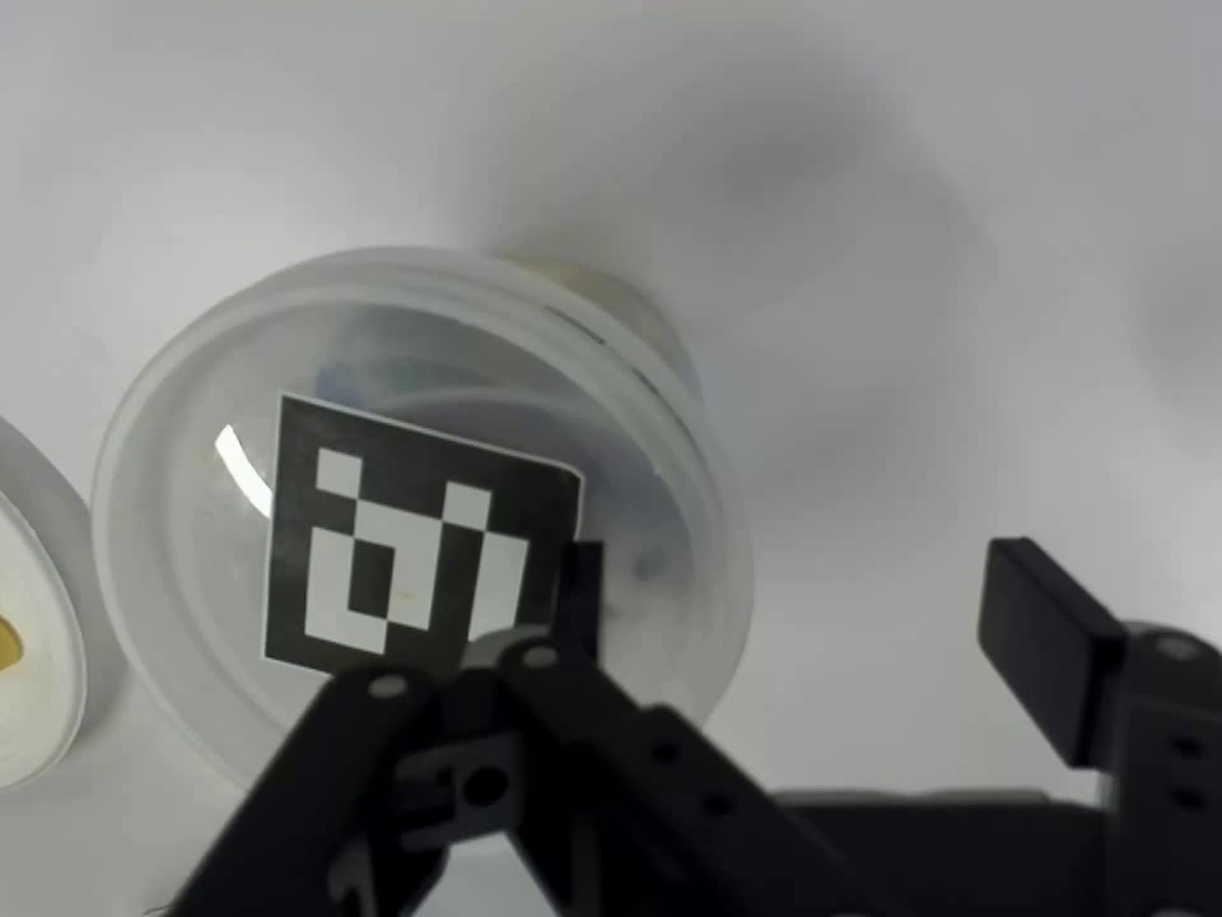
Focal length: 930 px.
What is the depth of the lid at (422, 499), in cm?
17.1
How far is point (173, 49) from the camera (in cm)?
22.3
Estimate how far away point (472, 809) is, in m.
0.116
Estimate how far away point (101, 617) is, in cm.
29.3
